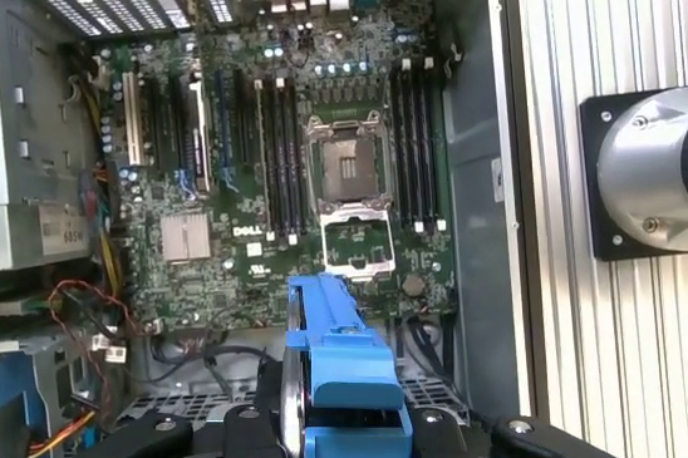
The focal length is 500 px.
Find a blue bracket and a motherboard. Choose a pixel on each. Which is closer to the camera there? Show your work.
Blue bracket: pixel (354, 375), depth ~ 10.3 cm
Motherboard: pixel (274, 144), depth ~ 46.7 cm
Depths: 10.3 < 46.7
Answer: blue bracket
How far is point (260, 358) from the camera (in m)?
0.48
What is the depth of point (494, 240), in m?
0.36
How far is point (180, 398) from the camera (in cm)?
47.7
